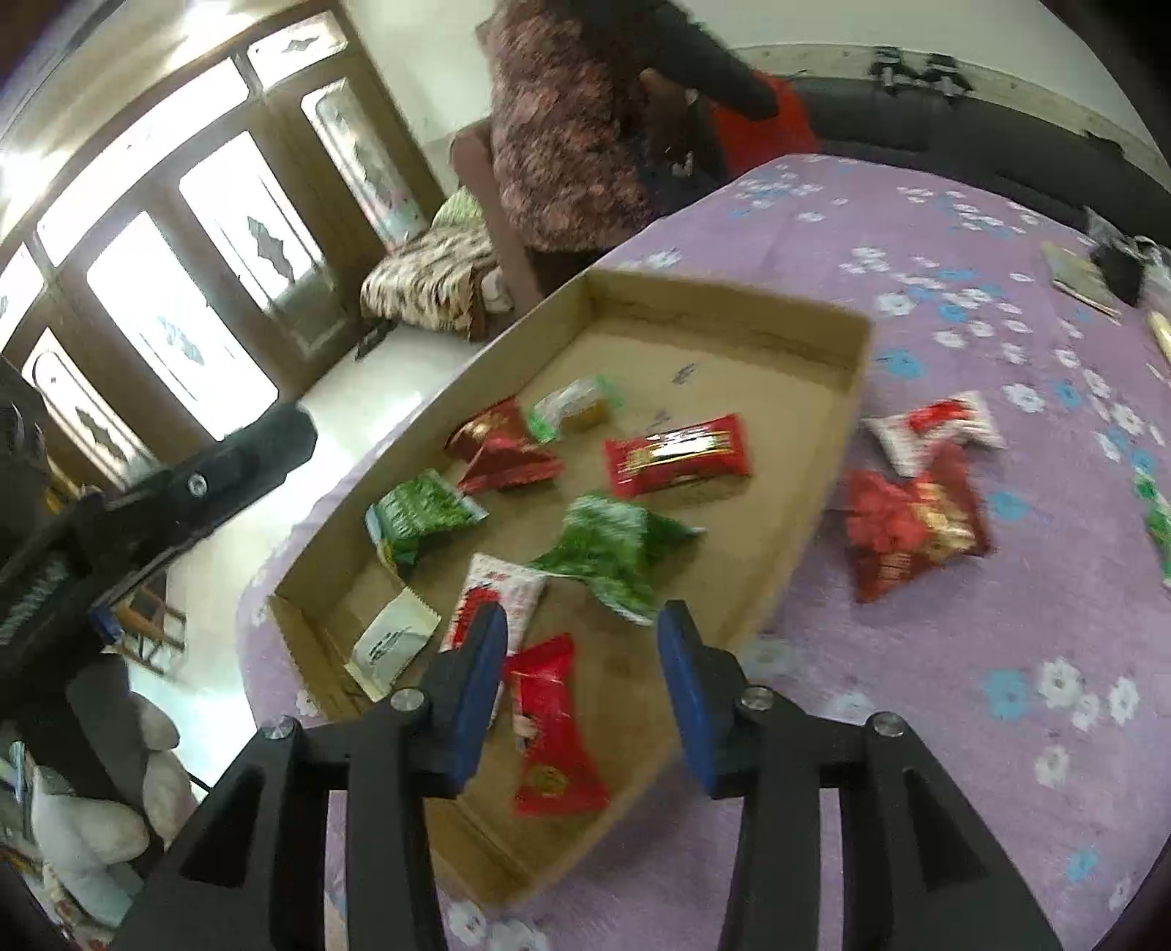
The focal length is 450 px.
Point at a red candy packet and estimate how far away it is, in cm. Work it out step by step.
Location: (705, 450)
Edges: (608, 471), (742, 444)
Size in the image = √((742 - 608)² + (471 - 444)²) = 137 px
True size ≈ 6.3 cm
Distance = focal length × true size / size in the image = 450 × 6.3 / 137 = 20.7 cm
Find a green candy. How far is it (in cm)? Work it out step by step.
Location: (607, 546)
Edges: (592, 591), (639, 505)
Size in the image = √((639 - 592)² + (591 - 505)²) = 98 px
True size ≈ 3.6 cm
Distance = focal length × true size / size in the image = 450 × 3.6 / 98 = 16.5 cm
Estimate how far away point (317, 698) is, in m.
0.150
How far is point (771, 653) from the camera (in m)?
0.151
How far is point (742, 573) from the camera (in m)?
0.171
